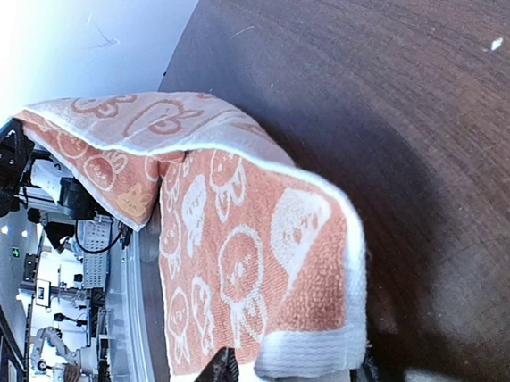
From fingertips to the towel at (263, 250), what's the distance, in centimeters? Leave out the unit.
6.2
